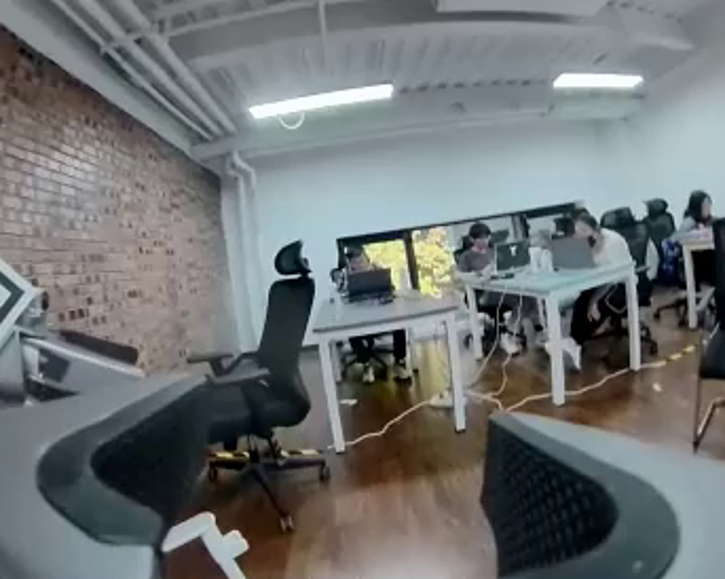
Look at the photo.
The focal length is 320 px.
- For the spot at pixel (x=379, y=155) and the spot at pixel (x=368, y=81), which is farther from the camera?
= spot at pixel (x=379, y=155)
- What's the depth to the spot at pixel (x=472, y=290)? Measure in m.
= 2.80
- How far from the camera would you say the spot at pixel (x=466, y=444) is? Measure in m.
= 1.68
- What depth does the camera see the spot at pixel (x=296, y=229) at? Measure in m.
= 3.70
